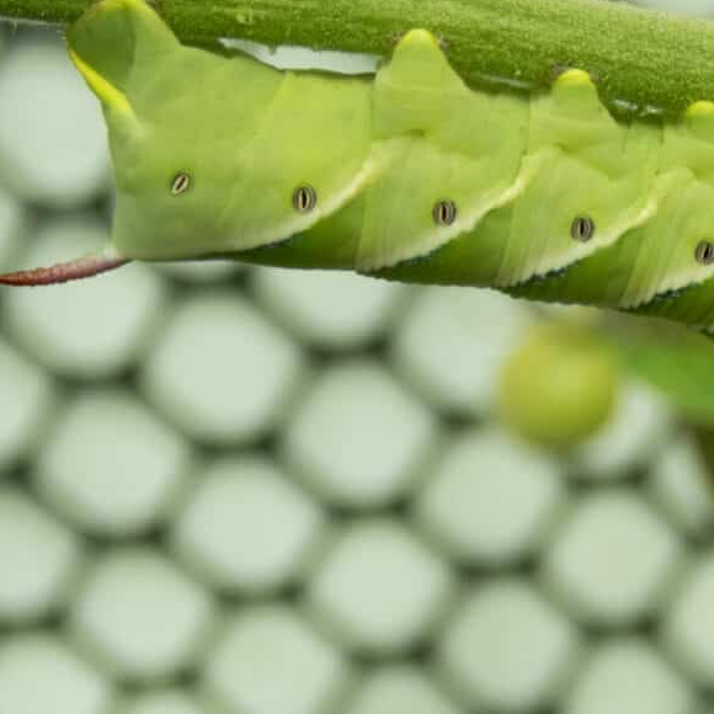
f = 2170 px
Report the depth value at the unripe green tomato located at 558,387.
8.1 inches from the camera.

